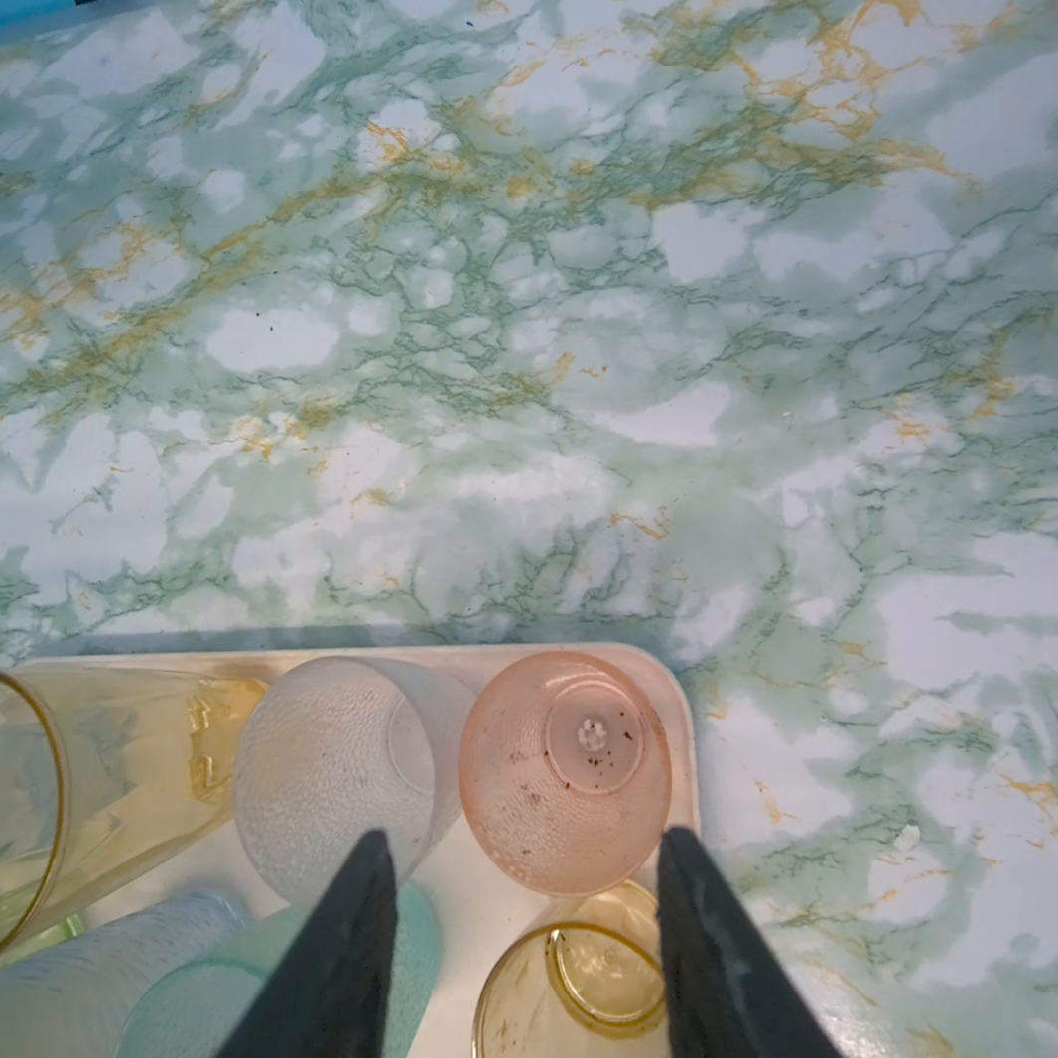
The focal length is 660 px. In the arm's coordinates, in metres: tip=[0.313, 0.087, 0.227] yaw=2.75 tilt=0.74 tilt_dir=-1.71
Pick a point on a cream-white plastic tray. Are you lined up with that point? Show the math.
Cream-white plastic tray: at (485, 908)
Spot straight below the gripper: (604, 748)
Gap right in the image: about -0.064 m
Gap up in the image: about -0.074 m
Image right, in the arm's axes = (cos(yaw), sin(yaw)) = (cos(2.75), sin(2.75)) = (-0.924, 0.382)
Image up, in the arm's axes = (-sin(yaw), cos(yaw)) = (-0.382, -0.924)
Move = gap right * image right + gap up * image up = -0.064 * (-0.924, 0.382) + (-0.074) * (-0.382, -0.924) = (0.087, 0.044) m
Target = tip + move = (0.313, 0.087) + (0.087, 0.044) = (0.400, 0.131) m
Distance to move = sqrt(0.087^2 + 0.044^2) = 0.097 m
Lined up (within 0.02 m)? 0.097 >= 0.02, so no
